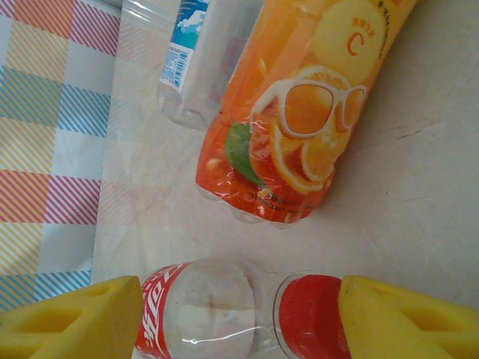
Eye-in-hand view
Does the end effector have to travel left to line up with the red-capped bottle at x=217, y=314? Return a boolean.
True
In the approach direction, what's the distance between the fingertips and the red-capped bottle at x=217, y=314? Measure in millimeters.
About 25 mm.
